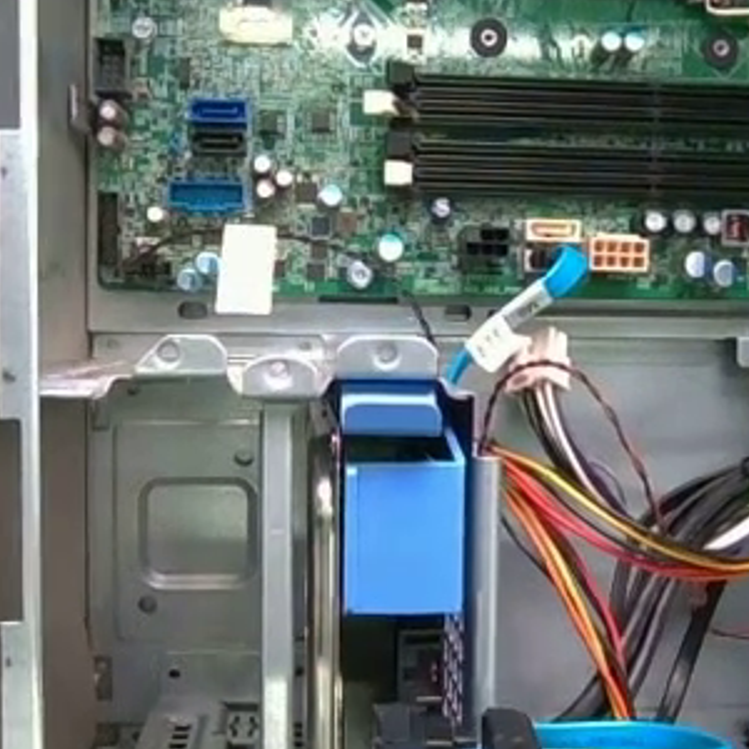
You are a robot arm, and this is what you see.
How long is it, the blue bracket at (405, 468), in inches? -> Looks like 1.6 inches.
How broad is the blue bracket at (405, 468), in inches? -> Around 0.8 inches across.
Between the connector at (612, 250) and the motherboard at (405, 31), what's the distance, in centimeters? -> Approximately 9.2 centimeters.
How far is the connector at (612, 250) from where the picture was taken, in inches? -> Somewhere near 11.9 inches.
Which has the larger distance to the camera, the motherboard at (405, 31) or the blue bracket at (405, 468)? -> The motherboard is the more distant one.
